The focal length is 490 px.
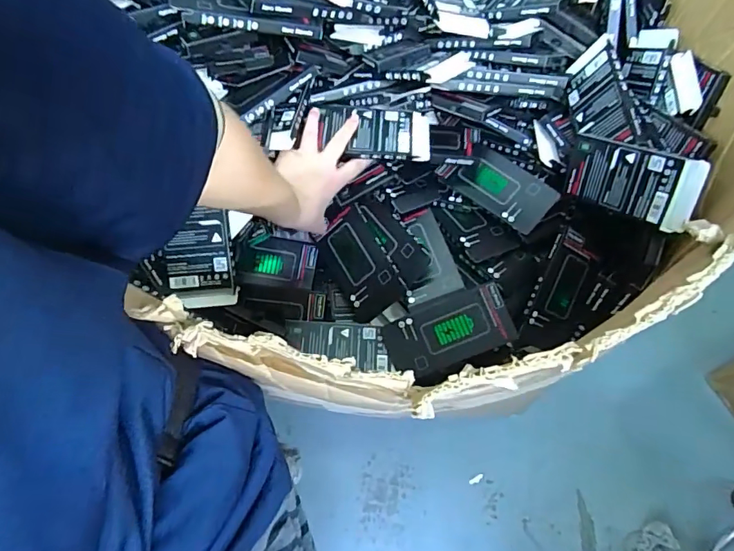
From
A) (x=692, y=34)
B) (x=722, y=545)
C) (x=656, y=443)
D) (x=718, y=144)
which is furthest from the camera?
(x=656, y=443)

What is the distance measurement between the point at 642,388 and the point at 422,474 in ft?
1.438

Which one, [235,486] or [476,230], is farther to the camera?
[476,230]

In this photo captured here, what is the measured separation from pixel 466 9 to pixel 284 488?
0.568 metres

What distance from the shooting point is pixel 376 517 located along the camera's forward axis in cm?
80.6

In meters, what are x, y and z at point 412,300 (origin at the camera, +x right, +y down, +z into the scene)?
(0.057, 0.032, 0.609)

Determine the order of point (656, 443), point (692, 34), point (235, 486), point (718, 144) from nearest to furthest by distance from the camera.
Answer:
point (235, 486)
point (718, 144)
point (692, 34)
point (656, 443)

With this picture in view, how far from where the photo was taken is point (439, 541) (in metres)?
0.800

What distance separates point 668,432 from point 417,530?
0.480 metres

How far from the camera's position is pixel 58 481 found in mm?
163

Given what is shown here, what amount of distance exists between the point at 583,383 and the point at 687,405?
0.642ft

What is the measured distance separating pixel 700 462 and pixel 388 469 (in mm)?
541

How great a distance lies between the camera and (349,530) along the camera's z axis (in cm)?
80.6

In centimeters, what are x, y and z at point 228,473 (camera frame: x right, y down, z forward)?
(-9.1, 13.0, 31.9)

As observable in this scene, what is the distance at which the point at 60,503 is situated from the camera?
6.50 inches

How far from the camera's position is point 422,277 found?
2.009 ft

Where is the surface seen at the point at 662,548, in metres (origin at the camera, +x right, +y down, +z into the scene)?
(0.450, 0.417, 0.741)

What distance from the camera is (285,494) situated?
1.261ft

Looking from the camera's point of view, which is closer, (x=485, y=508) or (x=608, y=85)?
(x=608, y=85)

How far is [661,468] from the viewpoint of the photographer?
2.749ft

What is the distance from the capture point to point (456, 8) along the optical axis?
59.0 centimetres

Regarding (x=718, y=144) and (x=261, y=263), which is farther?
(x=261, y=263)

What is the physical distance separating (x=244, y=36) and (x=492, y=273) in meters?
0.398
